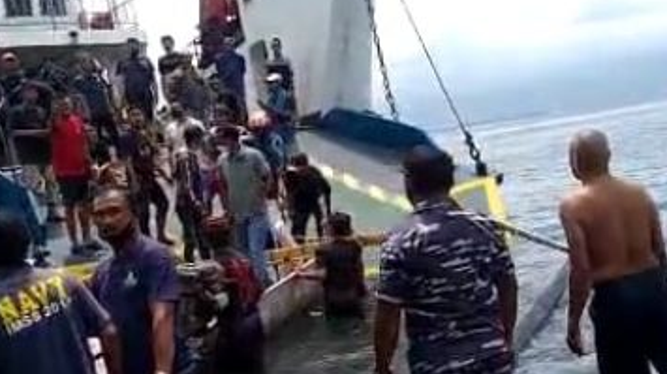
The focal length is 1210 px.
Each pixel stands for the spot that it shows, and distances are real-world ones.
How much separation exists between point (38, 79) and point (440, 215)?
11730 mm

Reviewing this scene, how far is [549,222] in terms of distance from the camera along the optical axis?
2231cm

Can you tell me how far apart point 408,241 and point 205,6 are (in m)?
16.8

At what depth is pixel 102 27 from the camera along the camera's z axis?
20281mm

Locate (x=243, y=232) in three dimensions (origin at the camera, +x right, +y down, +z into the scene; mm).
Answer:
(-797, 398, 10759)

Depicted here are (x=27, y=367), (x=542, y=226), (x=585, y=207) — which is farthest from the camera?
(x=542, y=226)

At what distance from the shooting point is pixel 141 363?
202 inches

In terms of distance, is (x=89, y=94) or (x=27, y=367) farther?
(x=89, y=94)

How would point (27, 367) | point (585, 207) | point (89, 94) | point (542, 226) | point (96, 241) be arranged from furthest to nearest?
point (542, 226)
point (89, 94)
point (96, 241)
point (585, 207)
point (27, 367)

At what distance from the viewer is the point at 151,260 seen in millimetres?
5092

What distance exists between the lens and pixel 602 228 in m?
5.99

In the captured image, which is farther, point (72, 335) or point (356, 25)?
point (356, 25)

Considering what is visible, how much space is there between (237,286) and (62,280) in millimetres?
4236

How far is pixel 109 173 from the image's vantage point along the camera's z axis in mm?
12152

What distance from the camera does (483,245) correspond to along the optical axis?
4888mm

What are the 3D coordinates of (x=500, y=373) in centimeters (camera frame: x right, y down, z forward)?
(68, 75, 489)

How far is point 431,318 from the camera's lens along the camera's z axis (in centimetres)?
489

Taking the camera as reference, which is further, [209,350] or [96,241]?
[96,241]

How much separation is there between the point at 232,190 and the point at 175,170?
6.57ft

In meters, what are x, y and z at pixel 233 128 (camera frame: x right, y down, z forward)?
(-0.90, -0.53, 10.95)

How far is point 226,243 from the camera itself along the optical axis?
31.3 ft

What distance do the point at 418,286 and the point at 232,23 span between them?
1624cm

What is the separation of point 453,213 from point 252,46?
14.3 m
